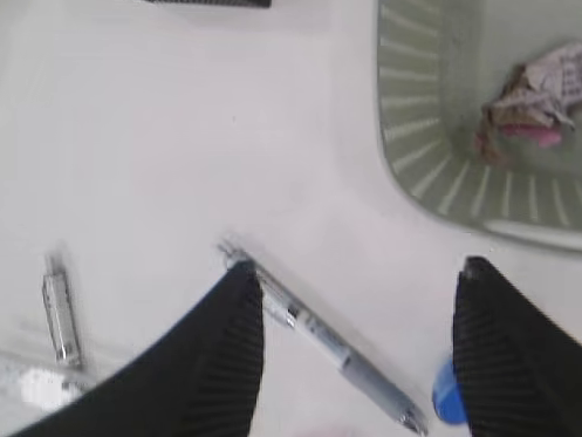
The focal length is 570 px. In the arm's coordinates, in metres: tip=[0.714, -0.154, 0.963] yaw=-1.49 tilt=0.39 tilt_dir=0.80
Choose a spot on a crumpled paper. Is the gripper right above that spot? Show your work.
Crumpled paper: at (545, 95)
Going straight down, the gripper lands at: (412, 198)
Offset right in the picture ~ 0.047 m
Offset up in the picture ~ 0.033 m
Picture right, in the arm's axes = (cos(yaw), sin(yaw)) = (cos(-1.49), sin(-1.49)) = (0.081, -0.997)
Picture up, in the arm's axes = (-sin(yaw), cos(yaw)) = (0.997, 0.081)
Move = offset right * picture right + offset up * picture up = 0.047 * (0.081, -0.997) + 0.033 * (0.997, 0.081) = (0.037, -0.044) m
Goal = tip + move = (0.714, -0.154) + (0.037, -0.044) = (0.751, -0.198) m
Distance to move = sqrt(0.037**2 + (-0.044)**2) = 0.057 m
Lined up (within 0.02 m)? 0.057 >= 0.02, so no
